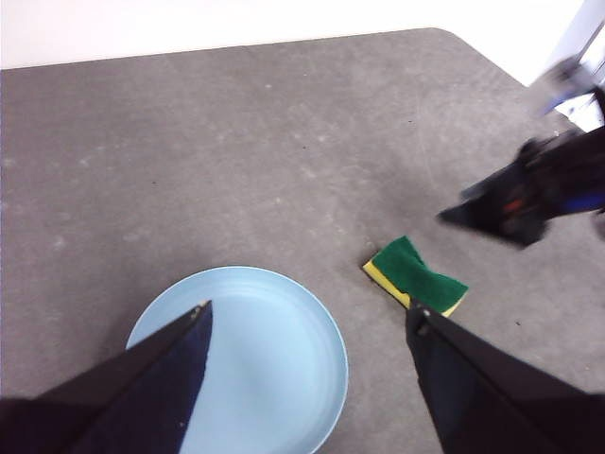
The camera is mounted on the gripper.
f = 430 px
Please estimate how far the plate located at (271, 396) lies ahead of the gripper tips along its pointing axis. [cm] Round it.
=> 20 centimeters
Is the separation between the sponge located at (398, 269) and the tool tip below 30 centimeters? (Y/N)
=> N
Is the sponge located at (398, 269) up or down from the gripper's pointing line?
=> Down
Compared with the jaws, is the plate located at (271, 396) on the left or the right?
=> Left
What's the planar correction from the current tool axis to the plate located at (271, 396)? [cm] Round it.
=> Left 4 centimeters and down 21 centimeters
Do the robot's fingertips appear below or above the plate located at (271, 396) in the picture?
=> Above
